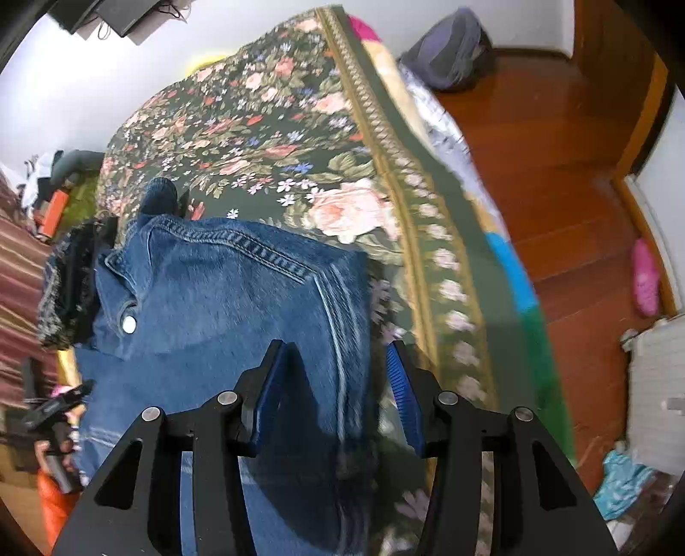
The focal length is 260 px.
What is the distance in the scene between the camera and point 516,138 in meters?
0.70

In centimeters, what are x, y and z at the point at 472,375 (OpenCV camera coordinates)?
(6.9, 4.6, 11.5)

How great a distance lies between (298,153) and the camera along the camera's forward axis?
0.23m

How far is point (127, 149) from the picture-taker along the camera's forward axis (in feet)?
1.42

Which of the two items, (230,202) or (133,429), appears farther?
(230,202)

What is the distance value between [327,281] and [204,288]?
92 millimetres

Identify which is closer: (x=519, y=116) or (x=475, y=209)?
(x=475, y=209)

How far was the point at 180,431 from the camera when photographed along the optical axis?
62mm

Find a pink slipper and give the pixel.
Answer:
[644, 278]

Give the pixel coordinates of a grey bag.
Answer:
(450,47)

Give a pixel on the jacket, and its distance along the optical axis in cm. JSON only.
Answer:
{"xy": [223, 291], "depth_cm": 15.3}

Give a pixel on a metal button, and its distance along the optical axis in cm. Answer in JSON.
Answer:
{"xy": [127, 324], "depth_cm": 20.6}

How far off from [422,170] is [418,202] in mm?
45

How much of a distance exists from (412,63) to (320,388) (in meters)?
1.29

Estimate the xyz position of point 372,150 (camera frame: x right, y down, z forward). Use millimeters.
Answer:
(36, -125, 224)

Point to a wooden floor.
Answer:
(557,171)

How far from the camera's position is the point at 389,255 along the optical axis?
14.8 cm

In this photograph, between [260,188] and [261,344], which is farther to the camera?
[260,188]

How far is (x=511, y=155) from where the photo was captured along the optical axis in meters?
0.69

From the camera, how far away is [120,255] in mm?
222

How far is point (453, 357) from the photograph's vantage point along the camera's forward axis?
4.78 inches

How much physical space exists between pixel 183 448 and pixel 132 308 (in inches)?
8.64
